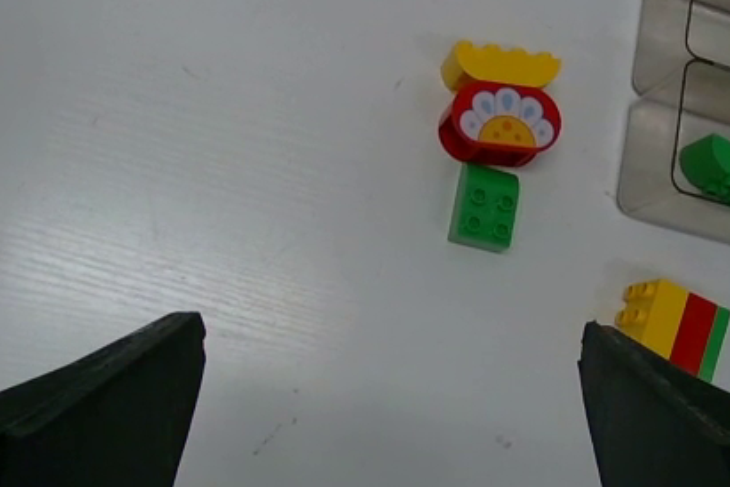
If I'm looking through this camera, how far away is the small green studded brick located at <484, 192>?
38 cm

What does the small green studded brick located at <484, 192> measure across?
3 cm

